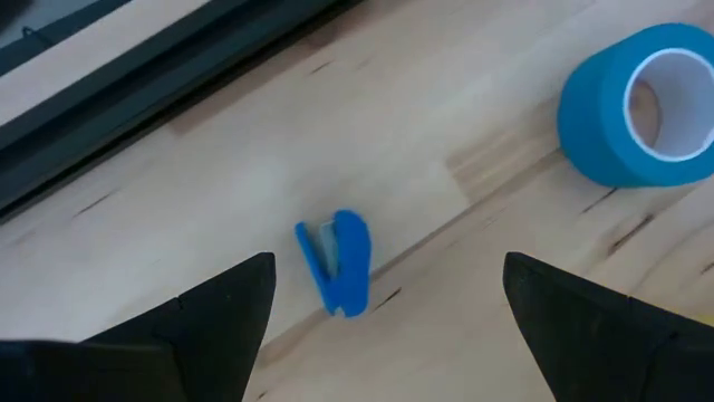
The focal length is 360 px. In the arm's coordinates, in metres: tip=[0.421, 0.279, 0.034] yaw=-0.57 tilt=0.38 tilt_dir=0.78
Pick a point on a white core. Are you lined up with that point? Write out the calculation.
White core: pixel (646, 107)
Going straight down, the gripper lands at: (376, 253)
Gap right in the image: about 0.122 m
Gap up in the image: about 0.062 m
Image right, in the arm's axes = (cos(yaw), sin(yaw)) = (cos(-0.57), sin(-0.57)) = (0.842, -0.540)
Image up, in the arm's axes = (-sin(yaw), cos(yaw)) = (0.540, 0.842)
Move = gap right * image right + gap up * image up = 0.122 * (0.842, -0.540) + 0.062 * (0.540, 0.842) = (0.136, -0.014) m
New position = tip + move = (0.421, 0.279) + (0.136, -0.014) = (0.557, 0.265) m
Distance to move = sqrt(0.136^2 + (-0.014)^2) = 0.137 m
Lined up (within 0.02 m)? 0.137 >= 0.02, so no
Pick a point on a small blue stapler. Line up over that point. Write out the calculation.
Small blue stapler: pixel (340, 262)
Going straight down, the gripper lands at: (376, 253)
Gap right in the image: about -0.015 m
Gap up in the image: about -0.001 m
Image right, in the arm's axes = (cos(yaw), sin(yaw)) = (cos(-0.57), sin(-0.57)) = (0.842, -0.540)
Image up, in the arm's axes = (-sin(yaw), cos(yaw)) = (0.540, 0.842)
Move = gap right * image right + gap up * image up = -0.015 * (0.842, -0.540) + (-0.001) * (0.540, 0.842) = (-0.013, 0.007) m
New position = tip + move = (0.421, 0.279) + (-0.013, 0.007) = (0.408, 0.286) m
Distance to move = sqrt((-0.013)^2 + 0.007^2) = 0.015 m
Lined up to begin with (within 0.02 m)? 0.015 < 0.02, so yes
